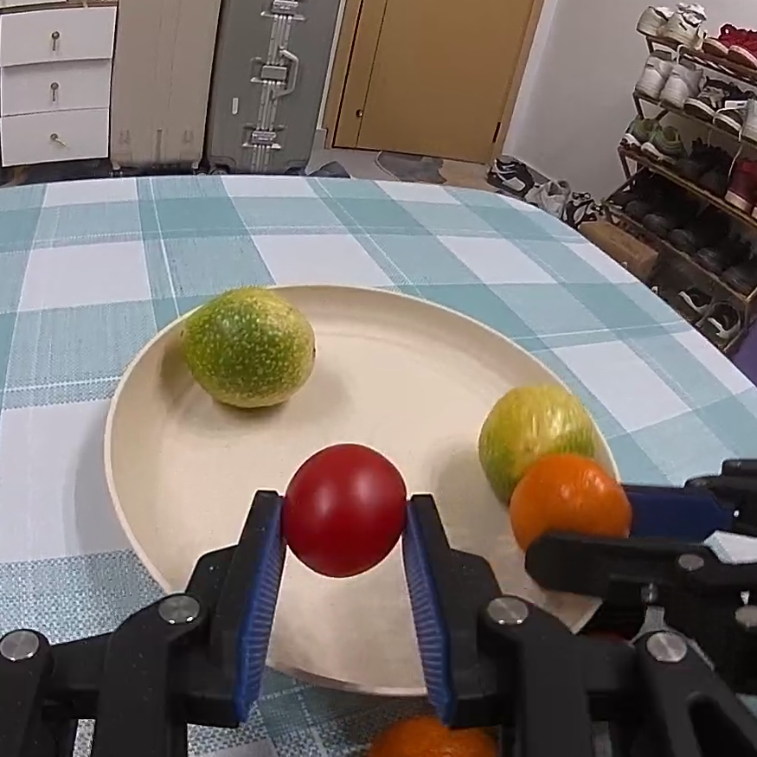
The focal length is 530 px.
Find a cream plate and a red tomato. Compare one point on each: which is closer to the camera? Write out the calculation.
Cream plate: pixel (203, 452), depth ≈ 24.0 cm
Red tomato: pixel (346, 508), depth ≈ 11.1 cm
Depths: 11.1 < 24.0
Closer: red tomato
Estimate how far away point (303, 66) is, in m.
1.634
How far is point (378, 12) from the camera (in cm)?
210.3
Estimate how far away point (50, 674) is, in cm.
6.1
